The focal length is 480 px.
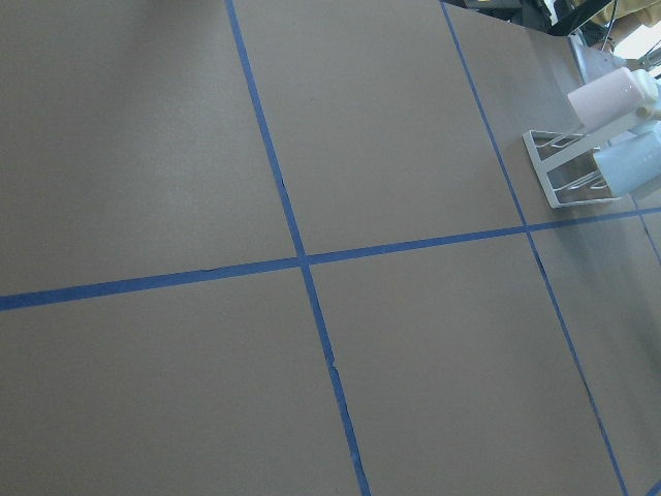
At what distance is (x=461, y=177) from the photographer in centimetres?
65.7

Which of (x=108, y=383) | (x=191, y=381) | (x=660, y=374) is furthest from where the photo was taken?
(x=660, y=374)

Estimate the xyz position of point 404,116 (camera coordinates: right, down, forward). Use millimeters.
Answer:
(97, -177, 632)

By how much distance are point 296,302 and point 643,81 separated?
646 mm

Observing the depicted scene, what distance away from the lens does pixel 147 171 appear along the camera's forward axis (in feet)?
1.35

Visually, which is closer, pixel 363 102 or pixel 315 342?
pixel 315 342

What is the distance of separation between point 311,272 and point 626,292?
2.032 feet

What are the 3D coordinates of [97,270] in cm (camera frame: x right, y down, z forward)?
(-17.7, 1.5, 36.4)

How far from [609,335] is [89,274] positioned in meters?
0.72

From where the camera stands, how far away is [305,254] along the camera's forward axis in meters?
0.47

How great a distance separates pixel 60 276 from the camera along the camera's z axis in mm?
348

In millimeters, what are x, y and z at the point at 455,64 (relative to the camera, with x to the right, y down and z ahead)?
(195, -290, 748)

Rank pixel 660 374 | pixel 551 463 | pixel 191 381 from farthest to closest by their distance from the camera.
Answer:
pixel 660 374
pixel 551 463
pixel 191 381

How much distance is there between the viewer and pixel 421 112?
657 mm

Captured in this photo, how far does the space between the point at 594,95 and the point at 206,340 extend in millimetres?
656

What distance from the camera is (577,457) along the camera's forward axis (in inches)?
23.52

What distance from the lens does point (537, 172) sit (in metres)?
0.77

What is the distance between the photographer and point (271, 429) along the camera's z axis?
396mm

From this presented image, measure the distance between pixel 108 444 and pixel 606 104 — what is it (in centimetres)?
75.1

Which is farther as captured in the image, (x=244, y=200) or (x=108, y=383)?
(x=244, y=200)

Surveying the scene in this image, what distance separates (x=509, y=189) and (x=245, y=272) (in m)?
0.46

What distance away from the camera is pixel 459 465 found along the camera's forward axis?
19.31 inches

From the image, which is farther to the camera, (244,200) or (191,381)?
(244,200)
